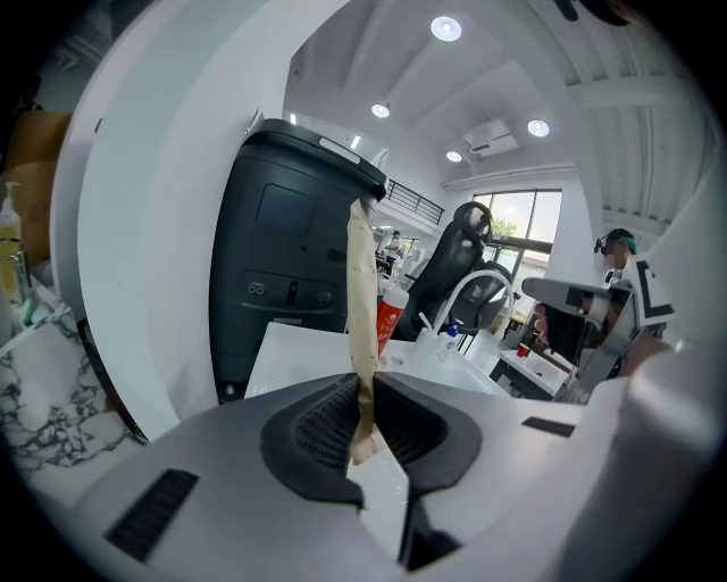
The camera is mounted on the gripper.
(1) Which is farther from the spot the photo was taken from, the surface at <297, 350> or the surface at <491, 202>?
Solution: surface at <491, 202>
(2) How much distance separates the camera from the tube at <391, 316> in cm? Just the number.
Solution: 39.6
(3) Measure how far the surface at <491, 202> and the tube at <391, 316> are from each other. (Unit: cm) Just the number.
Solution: 680.1
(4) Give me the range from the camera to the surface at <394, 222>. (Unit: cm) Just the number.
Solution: 603.8
